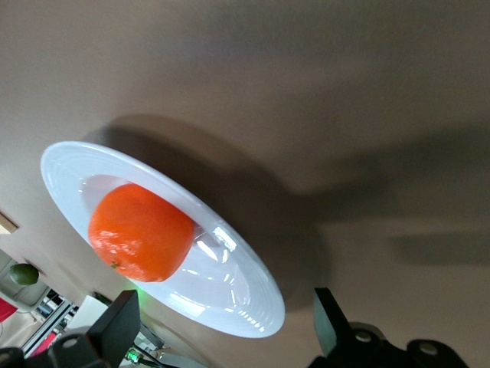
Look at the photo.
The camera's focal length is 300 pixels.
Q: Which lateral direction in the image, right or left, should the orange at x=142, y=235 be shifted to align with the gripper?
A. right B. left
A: A
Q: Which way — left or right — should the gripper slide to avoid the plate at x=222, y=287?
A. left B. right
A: B
